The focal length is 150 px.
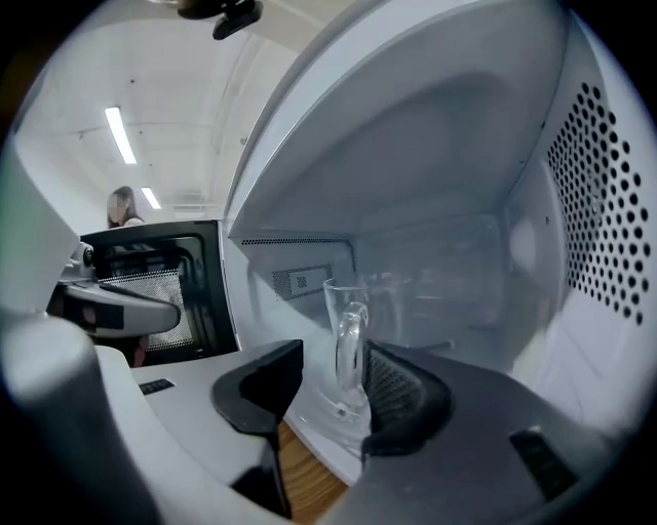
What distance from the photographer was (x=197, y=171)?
2912 millimetres

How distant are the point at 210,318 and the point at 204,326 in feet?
0.057

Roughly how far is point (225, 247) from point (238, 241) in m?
0.022

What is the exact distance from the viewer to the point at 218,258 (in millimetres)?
191

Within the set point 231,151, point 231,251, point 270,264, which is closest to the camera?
point 231,251

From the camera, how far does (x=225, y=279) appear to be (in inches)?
7.72

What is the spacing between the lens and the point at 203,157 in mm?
2572

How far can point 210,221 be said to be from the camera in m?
0.185

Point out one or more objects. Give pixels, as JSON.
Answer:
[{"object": "clear glass cup", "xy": [369, 309]}]

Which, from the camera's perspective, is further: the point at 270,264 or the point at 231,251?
the point at 270,264

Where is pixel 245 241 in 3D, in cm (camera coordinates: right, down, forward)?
(-13.0, -3.3, 21.7)

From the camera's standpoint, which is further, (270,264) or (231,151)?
(231,151)

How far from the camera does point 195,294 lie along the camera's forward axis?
0.176m

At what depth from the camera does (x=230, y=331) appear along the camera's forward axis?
0.653 ft

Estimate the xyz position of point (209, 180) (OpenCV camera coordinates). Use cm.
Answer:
(-351.0, -237.3, 349.3)

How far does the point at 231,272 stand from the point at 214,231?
6.4cm

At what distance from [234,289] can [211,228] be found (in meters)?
0.094

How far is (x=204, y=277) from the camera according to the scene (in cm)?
18.2
